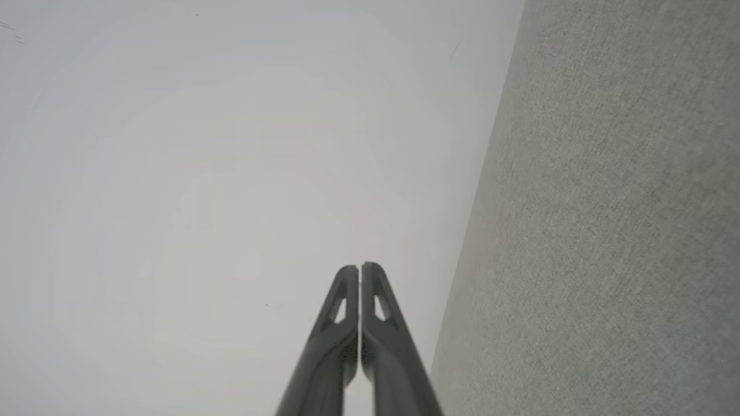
Could you figure out which of the surface at (290, 105) and the surface at (401, 217) is farther away?
Answer:
The surface at (401, 217)
Tell me how far into the scene the surface at (66, 44) sits, measured from the camera. No need to be exact.
Answer:
45 cm
Between the surface at (344, 123) and the surface at (509, 415), what's closest to the camera?
Answer:
The surface at (509, 415)
